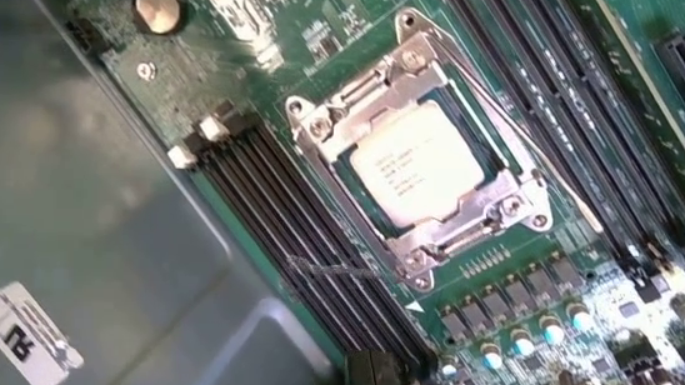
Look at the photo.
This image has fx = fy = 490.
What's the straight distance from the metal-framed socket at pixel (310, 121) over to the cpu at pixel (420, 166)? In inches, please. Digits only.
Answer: 1.9
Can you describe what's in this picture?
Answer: A processor sits in a metal-framed socket on a green circuit board, with rows of long dark slots on either side of it.
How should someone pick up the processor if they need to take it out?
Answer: Release the levers, then hold it by its edges.
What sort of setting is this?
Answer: It is the inside of a grey metal computer chassis with a green circuit board mounted in it.
